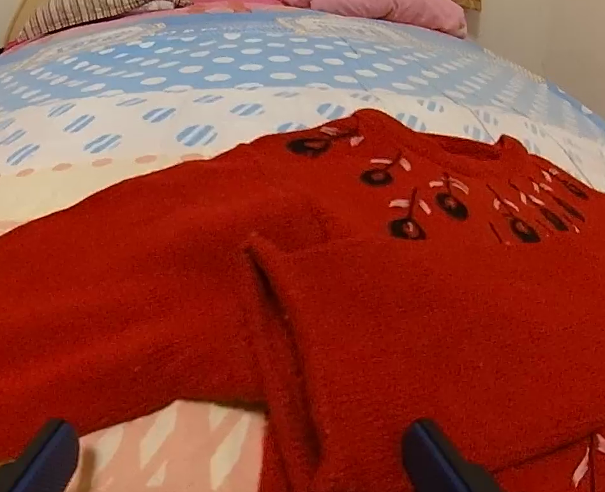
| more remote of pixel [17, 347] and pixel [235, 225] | pixel [235, 225] |
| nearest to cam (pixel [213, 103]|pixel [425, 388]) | pixel [425, 388] |
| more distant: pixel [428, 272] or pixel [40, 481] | pixel [428, 272] |
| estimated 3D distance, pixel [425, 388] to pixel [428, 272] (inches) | 2.0 |
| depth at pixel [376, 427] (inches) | 4.1 |
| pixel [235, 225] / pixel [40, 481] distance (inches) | 5.1 |
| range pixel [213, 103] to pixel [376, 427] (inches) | 11.7 |
